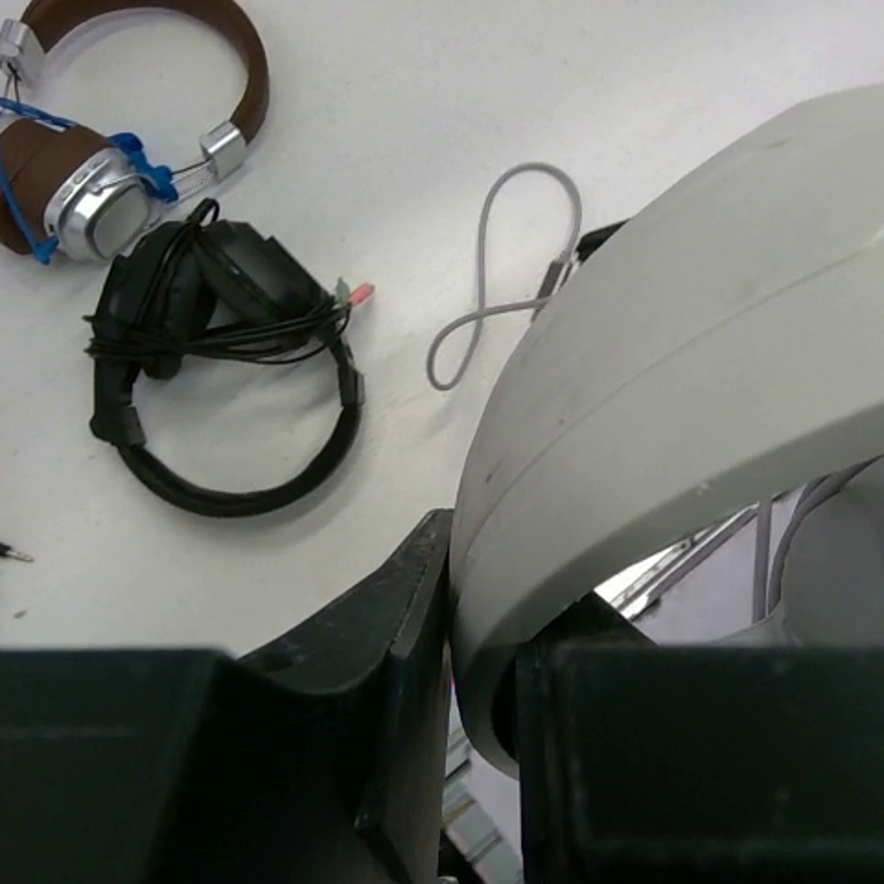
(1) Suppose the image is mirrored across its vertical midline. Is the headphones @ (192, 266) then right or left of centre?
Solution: right
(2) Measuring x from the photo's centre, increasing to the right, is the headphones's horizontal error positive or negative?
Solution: negative
